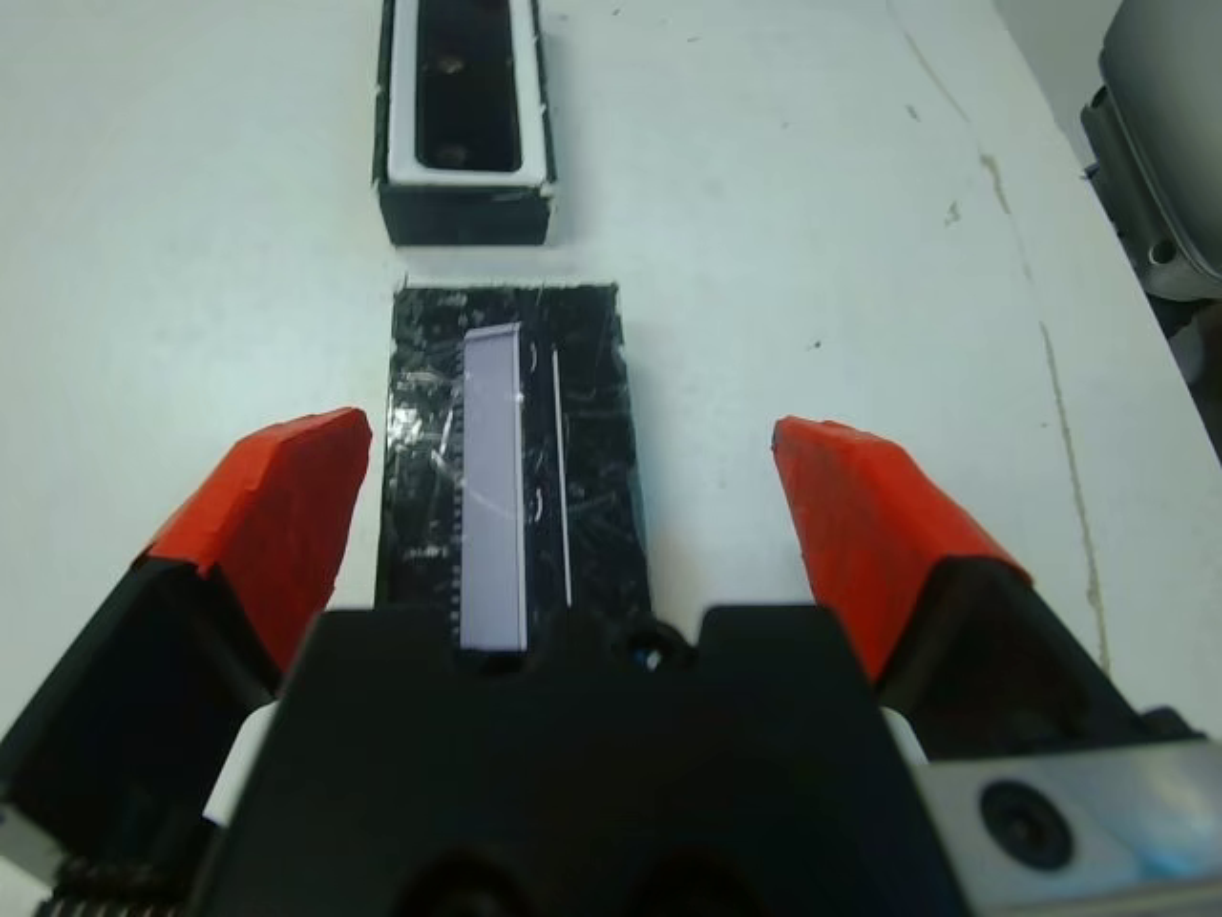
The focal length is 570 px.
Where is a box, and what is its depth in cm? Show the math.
Position in the image: (463, 180)
Edge pixels: (377, 123), (548, 123)
Apparent span = 548 − 377 = 171 px
Actual span ≈ 4.9 cm
Distance from the camera = focal length × actual span ÷ apparent span = 570 × 4.9 ÷ 171 = 16.3 cm
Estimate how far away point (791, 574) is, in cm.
15.1
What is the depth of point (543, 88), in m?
0.17
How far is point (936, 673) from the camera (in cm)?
7.3
